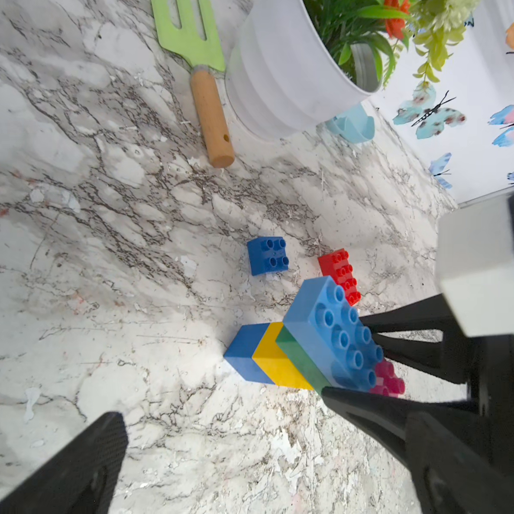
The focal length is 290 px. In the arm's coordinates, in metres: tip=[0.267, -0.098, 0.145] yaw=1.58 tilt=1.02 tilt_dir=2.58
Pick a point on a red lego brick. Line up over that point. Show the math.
Red lego brick: at (341, 269)
Spot straight below the gripper: (128, 394)
Gap right in the picture ≈ 0.209 m
Gap up in the picture ≈ 0.114 m
Picture right, in the arm's axes = (cos(yaw), sin(yaw)) = (cos(1.58), sin(1.58)) = (-0.009, 1.000)
Picture up, in the arm's axes = (-sin(yaw), cos(yaw)) = (-1.000, -0.009)
Move = gap right × picture right + gap up × picture up = 0.209 × (-0.009, 1.000) + 0.114 × (-1.000, -0.009) = (-0.116, 0.208) m
Goal = tip + move = (0.267, -0.098) + (-0.116, 0.208) = (0.151, 0.110) m
Length of the move = √((-0.116)² + 0.208²) = 0.238 m
Lined up before the move (within 0.02 m)? 0.238 ≥ 0.02, so no
